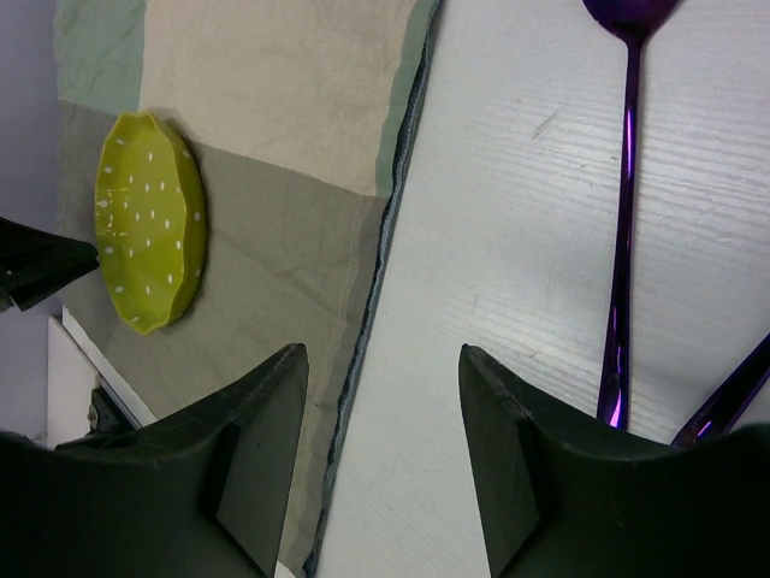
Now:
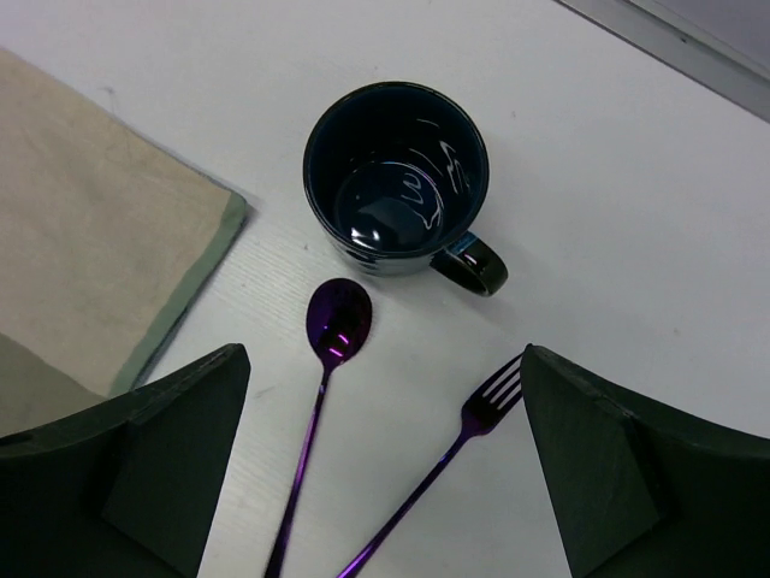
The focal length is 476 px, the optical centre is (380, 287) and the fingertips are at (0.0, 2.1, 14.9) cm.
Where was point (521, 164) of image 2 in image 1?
out of view
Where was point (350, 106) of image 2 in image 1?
out of view
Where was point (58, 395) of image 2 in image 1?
[338, 209]
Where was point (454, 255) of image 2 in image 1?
out of view
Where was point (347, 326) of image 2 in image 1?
out of view
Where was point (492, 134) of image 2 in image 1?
out of view
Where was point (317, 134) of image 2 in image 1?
out of view
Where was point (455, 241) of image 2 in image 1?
out of view
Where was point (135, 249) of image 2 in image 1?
[358, 23]
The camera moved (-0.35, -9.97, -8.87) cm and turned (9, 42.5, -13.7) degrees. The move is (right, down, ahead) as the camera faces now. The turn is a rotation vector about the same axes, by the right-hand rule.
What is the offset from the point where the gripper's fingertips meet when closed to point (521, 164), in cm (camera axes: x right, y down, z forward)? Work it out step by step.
Match in image 1: out of view, so can't triangulate
Depth by eye ~ 31.5 cm
Right of the camera = (x - centre x) * depth / focal length = (521 - 380) * 31.5 / 476 = 9.3 cm
Down from the camera = (y - centre y) * depth / focal length = (164 - 287) * 31.5 / 476 = -8.1 cm
Offset = (right, down, depth) - fingertips = (9.3, -8.1, 31.5) - (0.0, 2.1, 14.9) = (9.3, -10.2, 16.6) cm
Between the fingers? no
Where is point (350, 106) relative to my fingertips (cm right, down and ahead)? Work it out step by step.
Match in image 1: out of view, so can't triangulate
Depth by eye ~ 22.9 cm
Right of the camera = (x - centre x) * depth / focal length = (350 - 380) * 22.9 / 476 = -1.4 cm
Down from the camera = (y - centre y) * depth / focal length = (106 - 287) * 22.9 / 476 = -8.7 cm
Offset = (right, down, depth) - fingertips = (-1.4, -8.7, 22.9) - (0.0, 2.1, 14.9) = (-1.4, -10.8, 8.0) cm
Between the fingers? no
